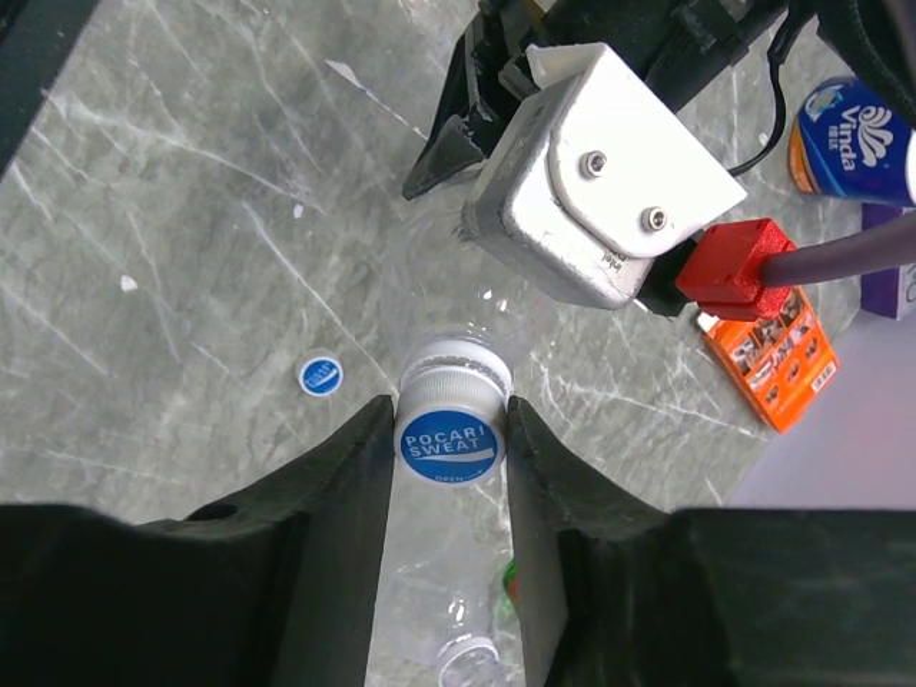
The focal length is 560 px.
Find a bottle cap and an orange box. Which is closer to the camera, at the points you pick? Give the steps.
Bottle cap: pixel (455, 382), depth: about 14.2 cm
Orange box: pixel (780, 361), depth: about 55.9 cm
Depths: 14.2 < 55.9
Closer: bottle cap
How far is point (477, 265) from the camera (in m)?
0.164
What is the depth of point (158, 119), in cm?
30.5
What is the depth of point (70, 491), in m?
0.351
